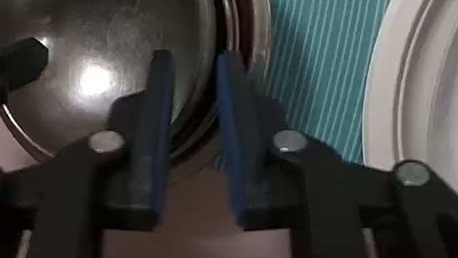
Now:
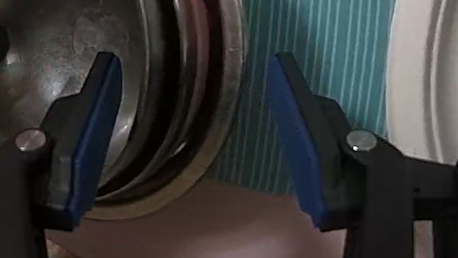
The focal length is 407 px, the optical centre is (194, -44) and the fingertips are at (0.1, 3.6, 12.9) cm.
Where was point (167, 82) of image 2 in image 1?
[209, 81]
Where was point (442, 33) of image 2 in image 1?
[412, 62]
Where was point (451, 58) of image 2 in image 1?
[417, 83]
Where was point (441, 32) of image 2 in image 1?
[411, 60]
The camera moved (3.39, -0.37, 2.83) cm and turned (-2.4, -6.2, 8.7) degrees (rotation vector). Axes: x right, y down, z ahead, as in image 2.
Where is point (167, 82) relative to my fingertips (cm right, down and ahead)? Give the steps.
Match in image 1: (209, 81)
Lens distortion: small
With the camera's turn undone = (209, 81) rotated by (2.4, 6.2, -8.7) degrees = (270, 57)
Disparity in x = 270 - 167 = 103 px
Pixels from centre = 270 - 194 = 76 px
Depth = (focal length * move right - pixels from centre * move ahead) / disparity = (407 * 3.39 - 76 * 2.83) / 103 = (1379.73 - 215.08) / 103 = 1164.65 / 103 = 11.3 cm
Right of the camera = (x - centre x) * depth / focal length = (167 - 194) * 11.3 / 407 = -0.7 cm
Down from the camera = (y - centre y) * depth / focal length = (82 - (-44)) * 11.3 / 407 = 3.5 cm
Offset = (right, down, depth) - fingertips = (-0.7, 3.5, 11.3) - (0.1, 3.6, 12.9) = (-0.8, -0.1, -1.6) cm
Between the fingers? yes
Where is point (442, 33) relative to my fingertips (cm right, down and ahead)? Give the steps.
Match in image 1: (412, 62)
Lens distortion: large, but it has little effect on this depth
With the camera's turn undone = (412, 62) rotated by (2.4, 6.2, -8.7) degrees = (484, 11)
Disparity in x = 484 - 442 = 42 px
Pixels from centre = 484 - 194 = 290 px
Depth = (focal length * move right - pixels from centre * move ahead) / disparity = (407 * 3.39 - 290 * 2.83) / 42 = (1379.73 - 820.7) / 42 = 559.03 / 42 = 13.3 cm
Right of the camera: about 9.5 cm
Down from the camera: about 2.9 cm
Offset = (right, down, depth) - fingertips = (9.5, 2.9, 13.3) - (0.1, 3.6, 12.9) = (9.4, -0.7, 0.4) cm
Between the fingers? no
